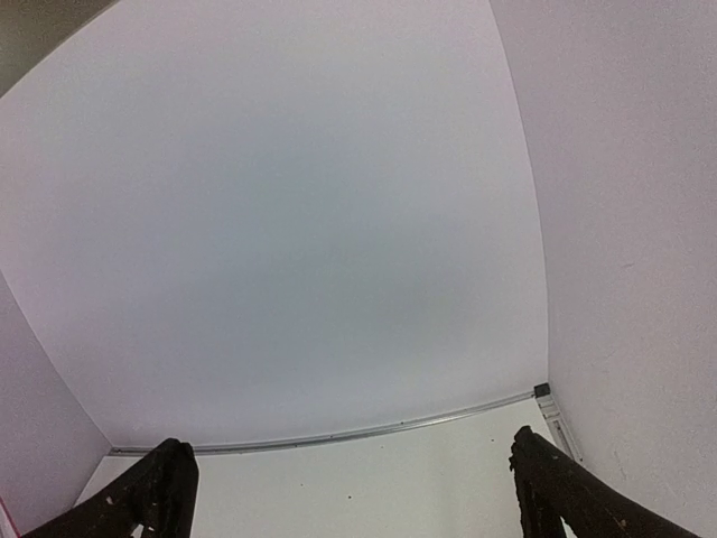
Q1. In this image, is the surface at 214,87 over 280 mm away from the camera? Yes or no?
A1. yes

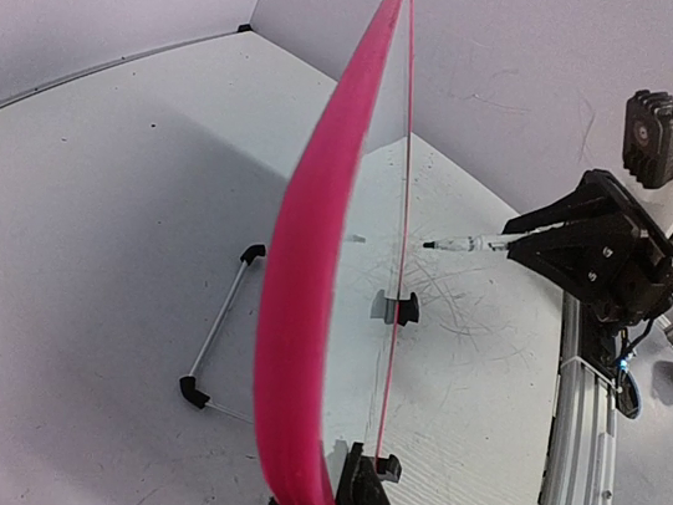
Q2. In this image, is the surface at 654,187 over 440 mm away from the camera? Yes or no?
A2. no

